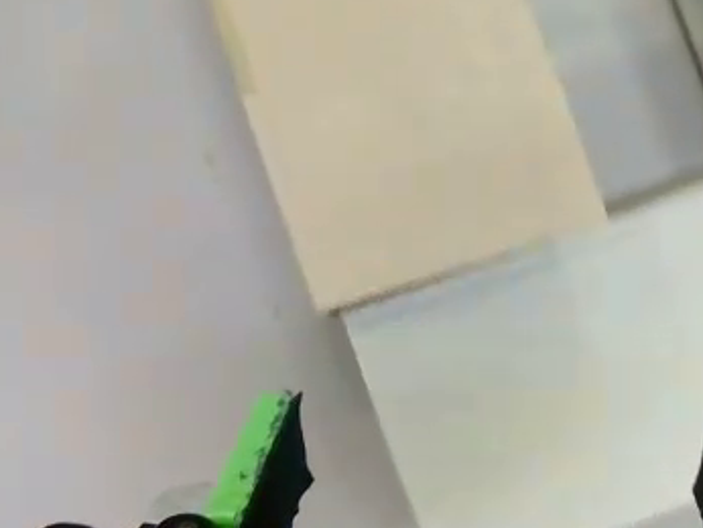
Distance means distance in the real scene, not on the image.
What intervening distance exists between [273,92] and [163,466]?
24.3 cm

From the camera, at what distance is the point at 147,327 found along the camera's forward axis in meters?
0.418

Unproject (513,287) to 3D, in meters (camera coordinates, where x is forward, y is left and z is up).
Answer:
(0.295, -0.066, -0.010)

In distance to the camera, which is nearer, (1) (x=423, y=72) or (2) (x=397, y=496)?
(1) (x=423, y=72)

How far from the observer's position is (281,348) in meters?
0.410

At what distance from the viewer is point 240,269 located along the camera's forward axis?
410 mm

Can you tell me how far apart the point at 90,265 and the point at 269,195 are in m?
0.117

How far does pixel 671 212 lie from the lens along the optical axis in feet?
0.937

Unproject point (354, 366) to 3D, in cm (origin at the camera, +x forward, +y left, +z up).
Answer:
(40.6, -0.1, -5.7)

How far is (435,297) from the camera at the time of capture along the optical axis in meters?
0.299

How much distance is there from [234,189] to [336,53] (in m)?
0.147

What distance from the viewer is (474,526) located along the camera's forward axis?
0.303m

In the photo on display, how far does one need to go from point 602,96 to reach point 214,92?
21.7 centimetres

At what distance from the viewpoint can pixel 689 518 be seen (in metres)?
0.391

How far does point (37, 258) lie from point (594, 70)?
0.343m

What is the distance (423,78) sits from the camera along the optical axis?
0.266 metres

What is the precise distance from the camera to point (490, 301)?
29.7 cm

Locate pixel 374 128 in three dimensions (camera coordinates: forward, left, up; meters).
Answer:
(0.277, -0.008, 0.051)

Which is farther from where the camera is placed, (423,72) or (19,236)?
(19,236)

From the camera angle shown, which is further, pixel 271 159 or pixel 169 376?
pixel 169 376

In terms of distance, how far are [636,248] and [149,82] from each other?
283mm
